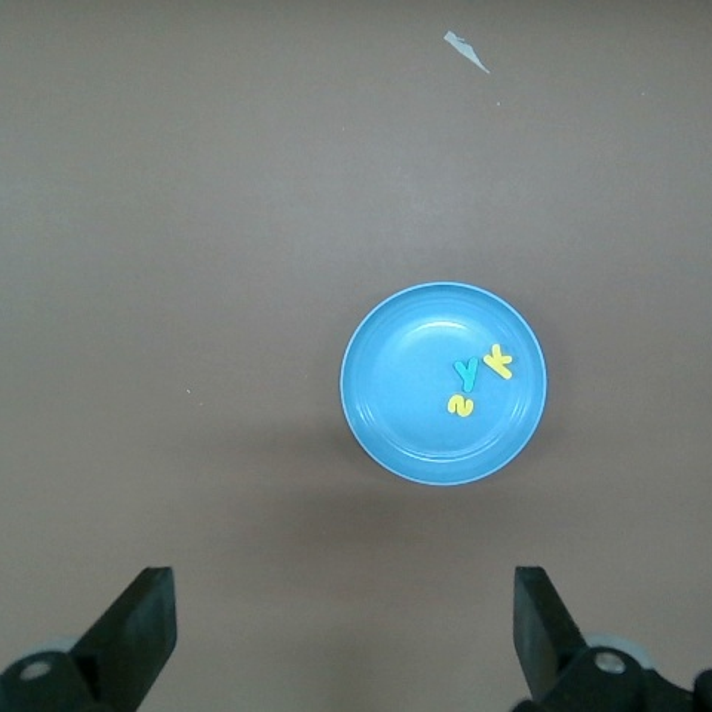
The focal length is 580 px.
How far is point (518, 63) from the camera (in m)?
0.545
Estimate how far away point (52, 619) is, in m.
0.621
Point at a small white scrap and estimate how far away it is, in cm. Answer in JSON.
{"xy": [453, 37], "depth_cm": 54.5}
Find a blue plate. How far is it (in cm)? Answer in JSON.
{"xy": [413, 416], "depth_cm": 57.4}
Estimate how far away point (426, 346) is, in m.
0.567
